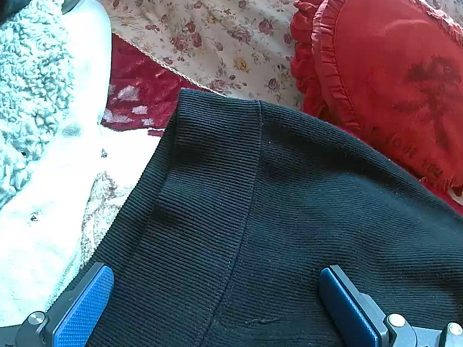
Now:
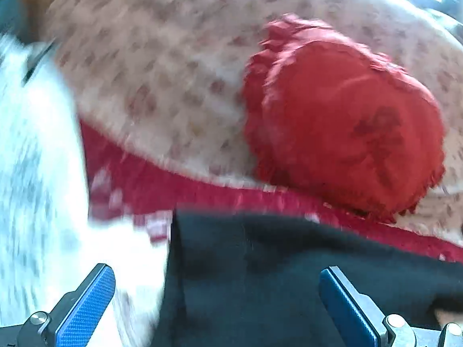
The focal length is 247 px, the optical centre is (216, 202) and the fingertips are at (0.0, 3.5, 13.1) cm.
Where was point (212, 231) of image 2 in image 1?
[220, 110]
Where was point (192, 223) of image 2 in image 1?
[197, 97]
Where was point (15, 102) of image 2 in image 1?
[49, 14]
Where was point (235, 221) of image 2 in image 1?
[252, 107]
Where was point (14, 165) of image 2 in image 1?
[37, 59]
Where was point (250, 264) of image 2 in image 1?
[265, 162]
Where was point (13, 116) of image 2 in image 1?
[45, 25]
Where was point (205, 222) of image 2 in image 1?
[213, 99]
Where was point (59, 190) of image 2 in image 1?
[77, 86]
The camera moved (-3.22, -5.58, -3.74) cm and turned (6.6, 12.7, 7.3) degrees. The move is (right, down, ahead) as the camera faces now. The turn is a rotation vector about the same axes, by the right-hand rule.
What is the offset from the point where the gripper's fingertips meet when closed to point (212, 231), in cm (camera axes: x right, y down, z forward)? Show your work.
Same point in image 1: (220, 110)
Lens distortion: small
Without the rotation = (220, 110) rotated by (-6.6, -12.7, -7.3) degrees = (155, 143)
Shift in y = 143 − 231 = -88 px
Pixels from centre = 143 − 202 = -59 px
Depth = (focal length × move down − pixels from centre × move ahead) / shift = (247 × (-5.58) − (-59) × (-3.74)) / (-88) = (-1378.26 − 220.66) / (-88) = -1598.92 / (-88) = 18.2 cm
Right of the camera = (x − centre x) × depth / focal length = (212 − 216) × 18.2 / 247 = -0.3 cm
Down from the camera = (y − centre y) × depth / focal length = (231 − 202) × 18.2 / 247 = 2.1 cm
From the fingertips = (right, down, depth) − fingertips = (-0.3, 2.1, 18.2) − (0.0, 3.5, 13.1) = (-0.3, -1.4, 5.1) cm
Between the fingers? no
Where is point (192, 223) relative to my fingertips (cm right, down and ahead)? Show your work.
Same point in image 1: (197, 97)
Lens distortion: small
Without the rotation = (197, 97) rotated by (-6.6, -12.7, -7.3) degrees = (130, 132)
Shift in y = 132 − 223 = -91 px
Pixels from centre = 132 − 202 = -70 px
Depth = (focal length × move down − pixels from centre × move ahead) / shift = (247 × (-5.58) − (-70) × (-3.74)) / (-91) = (-1378.26 − 261.8) / (-91) = -1640.06 / (-91) = 18.0 cm
Right of the camera = (x − centre x) × depth / focal length = (192 − 216) × 18.0 / 247 = -1.7 cm
Down from the camera = (y − centre y) × depth / focal length = (223 − 202) × 18.0 / 247 = 1.5 cm
From the fingertips = (right, down, depth) − fingertips = (-1.7, 1.5, 18.0) − (0.0, 3.5, 13.1) = (-1.7, -2.0, 4.9) cm
Between the fingers? no
